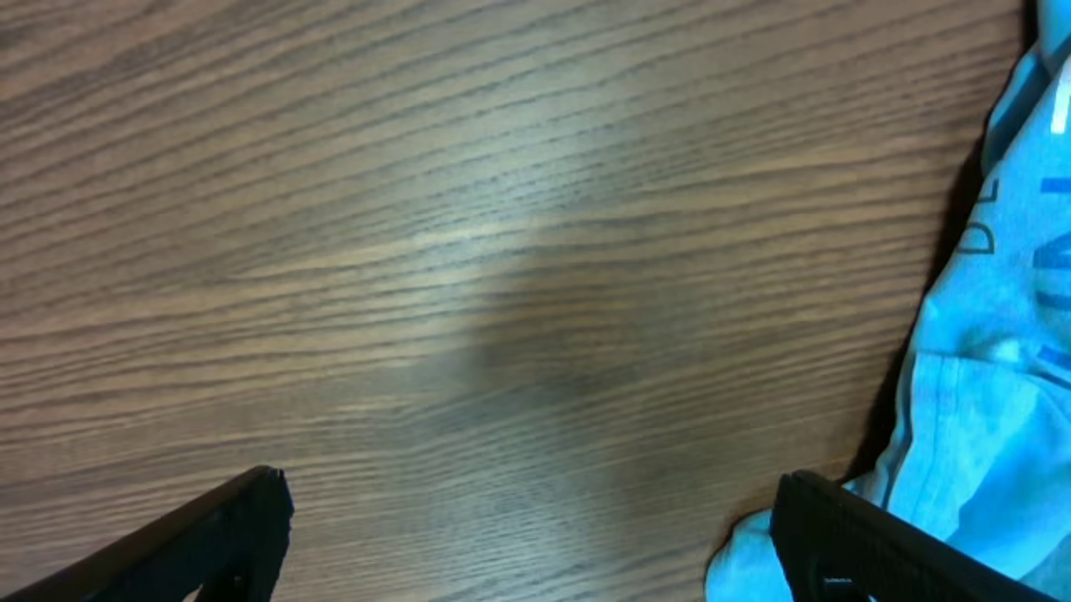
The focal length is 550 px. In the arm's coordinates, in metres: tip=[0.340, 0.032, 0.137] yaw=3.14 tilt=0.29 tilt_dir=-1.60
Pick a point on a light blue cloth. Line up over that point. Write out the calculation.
Light blue cloth: at (968, 477)
Going straight down, the gripper lands at: (529, 334)
Offset right in the image ≈ 0.171 m
Offset up in the image ≈ -0.049 m
Image right, in the arm's axes = (cos(yaw), sin(yaw)) = (cos(3.14), sin(3.14)) = (-1.000, 0.002)
Image up, in the arm's axes = (-sin(yaw), cos(yaw)) = (-0.002, -1.000)
Move = offset right × image right + offset up × image up = 0.171 × (-1.000, 0.002) + (-0.049) × (-0.002, -1.000) = (-0.171, 0.049) m
Target = tip + move = (0.340, 0.032) + (-0.171, 0.049) = (0.169, 0.081) m
Length of the move = √((-0.171)² + 0.049²) = 0.178 m
Lined up to begin with (within 0.02 m)? 0.178 ≥ 0.02, so no
